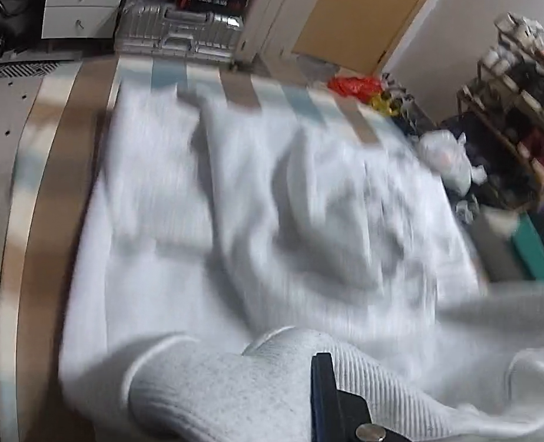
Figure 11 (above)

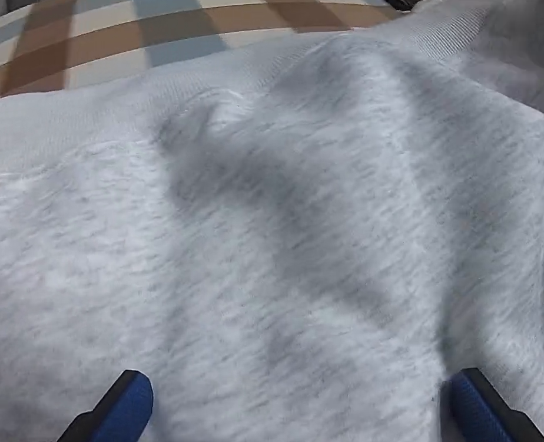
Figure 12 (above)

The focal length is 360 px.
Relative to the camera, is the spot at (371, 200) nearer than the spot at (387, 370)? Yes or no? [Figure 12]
No.
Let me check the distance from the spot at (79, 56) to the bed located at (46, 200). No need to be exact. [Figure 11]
approx 125 centimeters
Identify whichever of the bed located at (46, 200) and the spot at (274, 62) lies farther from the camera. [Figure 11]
The spot at (274, 62), by depth.
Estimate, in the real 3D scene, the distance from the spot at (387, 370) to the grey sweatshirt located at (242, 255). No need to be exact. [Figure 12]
They're about 6 centimeters apart.
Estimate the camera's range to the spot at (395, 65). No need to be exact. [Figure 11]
Looks like 222 centimeters.
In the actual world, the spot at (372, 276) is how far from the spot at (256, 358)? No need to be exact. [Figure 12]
Best guess: 4 centimeters.
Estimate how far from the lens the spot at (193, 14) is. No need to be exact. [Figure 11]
Roughly 106 centimeters from the viewpoint.
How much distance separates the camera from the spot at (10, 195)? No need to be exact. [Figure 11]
Roughly 28 centimeters from the viewpoint.
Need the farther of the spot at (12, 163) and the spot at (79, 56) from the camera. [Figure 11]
The spot at (79, 56) is farther.
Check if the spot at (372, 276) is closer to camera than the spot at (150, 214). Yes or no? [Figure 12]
Yes.
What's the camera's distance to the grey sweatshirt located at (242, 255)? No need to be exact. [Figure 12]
That's 12 centimeters.
